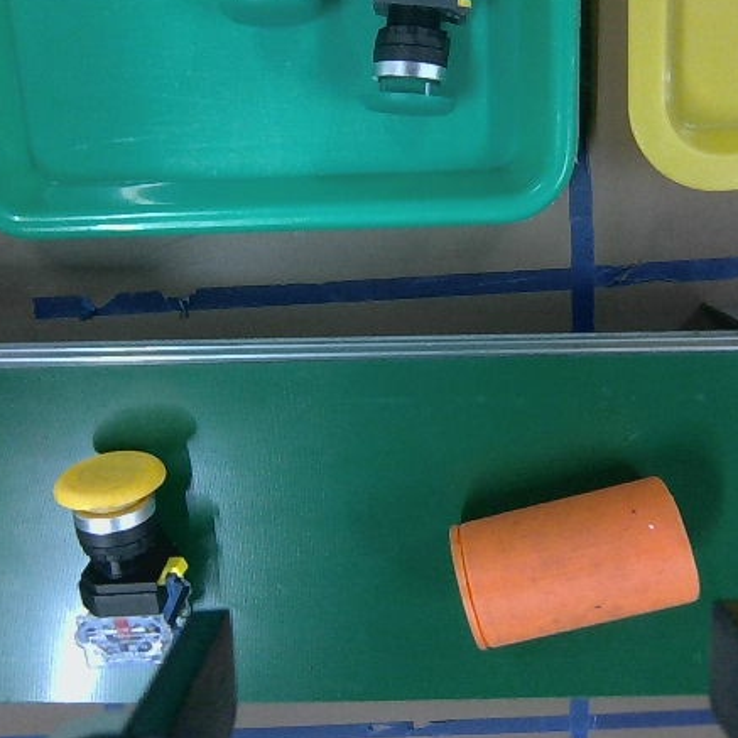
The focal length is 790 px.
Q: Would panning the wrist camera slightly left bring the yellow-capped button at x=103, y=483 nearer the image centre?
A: yes
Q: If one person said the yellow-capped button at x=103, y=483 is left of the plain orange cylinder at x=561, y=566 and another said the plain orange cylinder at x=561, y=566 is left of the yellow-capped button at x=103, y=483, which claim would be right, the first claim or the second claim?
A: the first claim
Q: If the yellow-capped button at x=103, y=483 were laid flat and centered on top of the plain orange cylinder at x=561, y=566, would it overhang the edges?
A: no
